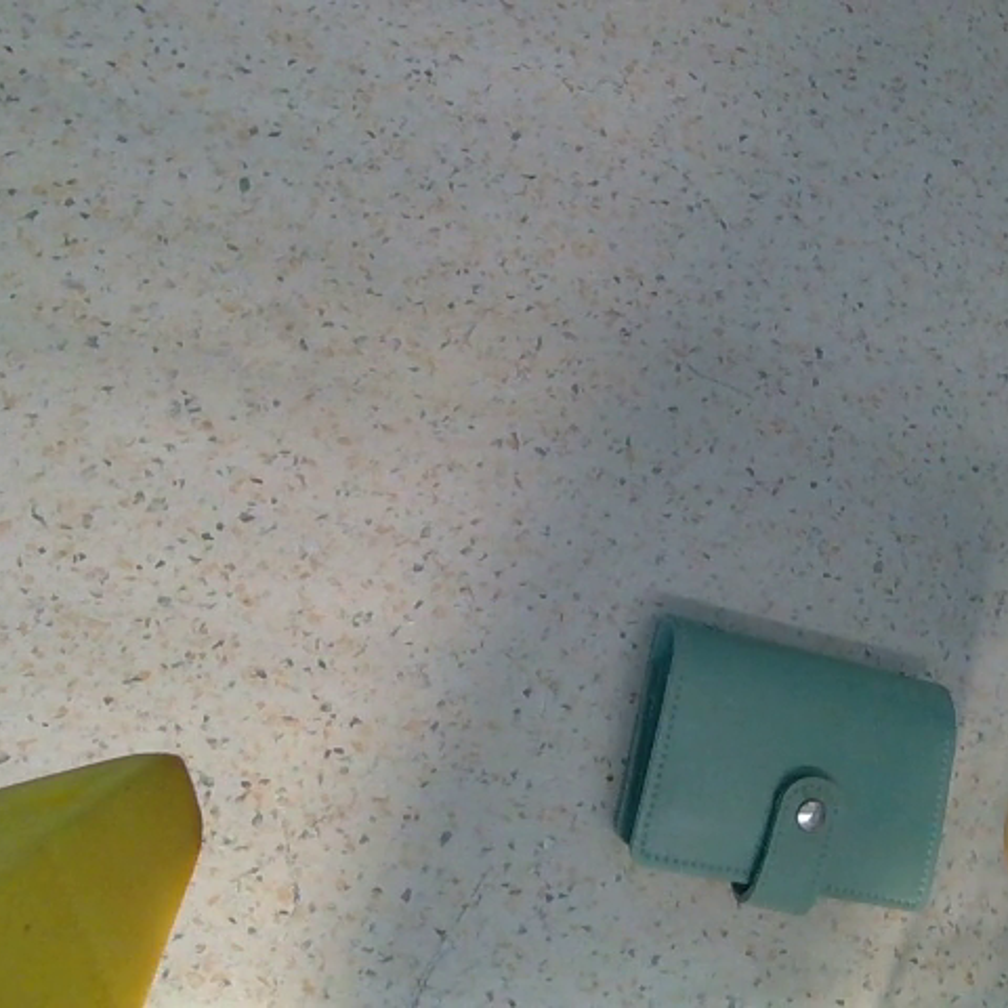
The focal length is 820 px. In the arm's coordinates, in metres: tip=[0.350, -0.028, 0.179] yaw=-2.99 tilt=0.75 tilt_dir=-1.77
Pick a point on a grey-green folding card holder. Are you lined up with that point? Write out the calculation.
Grey-green folding card holder: pixel (790, 771)
Where the gripper would land if it went straight down: (435, 730)
Error right in the picture: about 0.108 m
Error up in the picture: about -0.013 m
Picture right, in the arm's axes = (cos(yaw), sin(yaw)) = (cos(-2.99), sin(-2.99)) = (-0.989, -0.151)
Picture up, in the arm's axes = (-sin(yaw), cos(yaw)) = (0.151, -0.989)
Move = error right * picture right + error up * picture up = 0.108 * (-0.989, -0.151) + (-0.013) * (0.151, -0.989) = (-0.109, -0.003) m
New position = tip + move = (0.350, -0.028) + (-0.109, -0.003) = (0.241, -0.031) m
Distance to move = sqrt((-0.109)^2 + (-0.003)^2) = 0.109 m
Lined up (within 0.02 m)? 0.109 >= 0.02, so no
